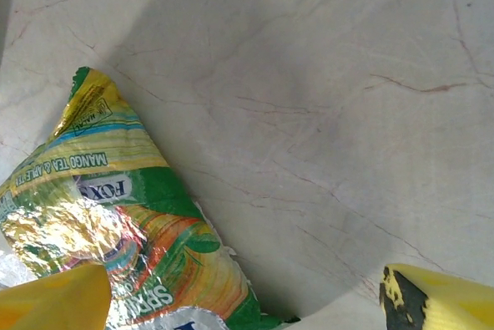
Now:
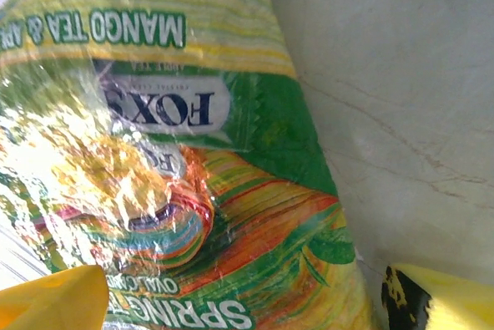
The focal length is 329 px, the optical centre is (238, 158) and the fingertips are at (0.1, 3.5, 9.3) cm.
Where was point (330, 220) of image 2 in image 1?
[195, 230]
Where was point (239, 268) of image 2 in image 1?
[156, 264]
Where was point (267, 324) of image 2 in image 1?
[180, 296]
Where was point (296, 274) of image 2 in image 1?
[184, 261]
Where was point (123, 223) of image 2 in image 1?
[101, 258]
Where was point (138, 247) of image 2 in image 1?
[110, 269]
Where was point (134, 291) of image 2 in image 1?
[113, 299]
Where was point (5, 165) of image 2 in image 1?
[35, 240]
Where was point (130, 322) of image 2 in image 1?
[115, 326]
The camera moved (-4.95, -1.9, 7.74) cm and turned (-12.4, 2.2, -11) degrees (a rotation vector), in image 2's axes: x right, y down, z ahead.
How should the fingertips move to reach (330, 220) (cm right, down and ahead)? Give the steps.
Same point in image 1: (195, 230)
Lens distortion: small
Without the rotation = (195, 230) rotated by (12.4, -2.2, 11) degrees = (177, 148)
Parallax in x = 177 - 330 = -153 px
Pixels from centre = 177 - 238 = -61 px
Depth = (focal length × move right - pixels from centre × move ahead) / parallax = (329 × (-4.95) - (-61) × 7.74) / (-153) = (-1628.55 - (-472.14)) / (-153) = -1156.41 / (-153) = 7.6 cm
Right of the camera = (x - centre x) × depth / focal length = (330 - 238) × 7.6 / 329 = 2.1 cm
Down from the camera = (y - centre y) × depth / focal length = (220 - 158) × 7.6 / 329 = 1.4 cm
From the fingertips = (right, down, depth) - fingertips = (2.1, 1.4, 7.6) - (0.1, 3.5, 9.3) = (2.0, -2.1, -1.7) cm
Would closing now pinch that exact spot? no
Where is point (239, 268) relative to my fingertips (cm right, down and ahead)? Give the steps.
Same point in image 1: (156, 264)
Lens distortion: small
Without the rotation = (156, 264) rotated by (12.4, -2.2, 11) degrees = (134, 173)
Parallax in x = 134 - 239 = -105 px
Pixels from centre = 134 - 238 = -104 px
Depth = (focal length × move right - pixels from centre × move ahead) / parallax = (329 × (-4.95) - (-104) × 7.74) / (-105) = (-1628.55 - (-804.96)) / (-105) = -823.59 / (-105) = 7.8 cm
Right of the camera = (x - centre x) × depth / focal length = (239 - 238) × 7.8 / 329 = 0.0 cm
Down from the camera = (y - centre y) × depth / focal length = (268 - 158) × 7.8 / 329 = 2.6 cm
From the fingertips = (right, down, depth) - fingertips = (0.0, 2.6, 7.8) - (0.1, 3.5, 9.3) = (-0.1, -0.9, -1.5) cm
Would closing now pinch that exact spot? maybe
